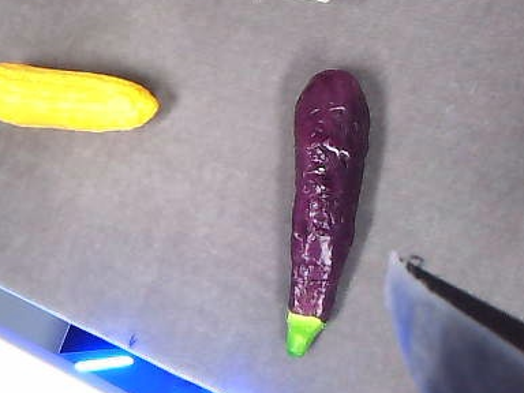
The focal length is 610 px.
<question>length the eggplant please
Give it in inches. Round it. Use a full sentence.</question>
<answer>The longest side of the eggplant is approximately 6 in.</answer>
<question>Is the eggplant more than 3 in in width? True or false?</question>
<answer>false</answer>
